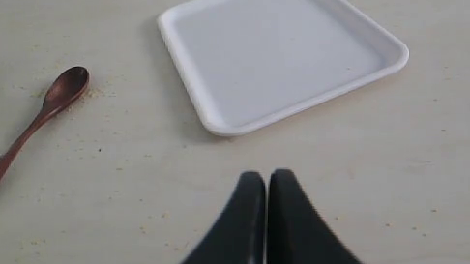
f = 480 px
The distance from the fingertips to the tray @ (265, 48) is 37.3 centimetres.
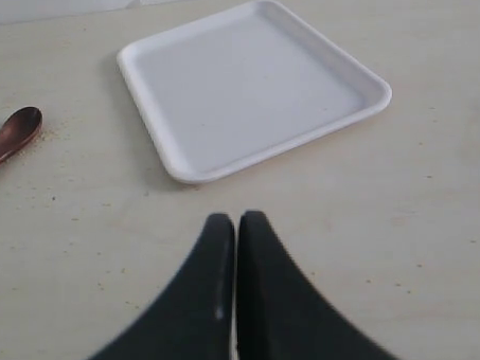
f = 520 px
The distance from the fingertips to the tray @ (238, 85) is 37.7 centimetres.
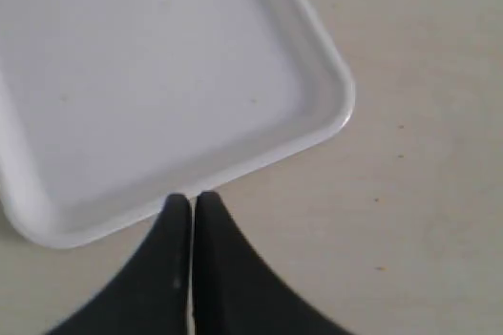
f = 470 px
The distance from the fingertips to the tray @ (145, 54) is 16.8 centimetres.
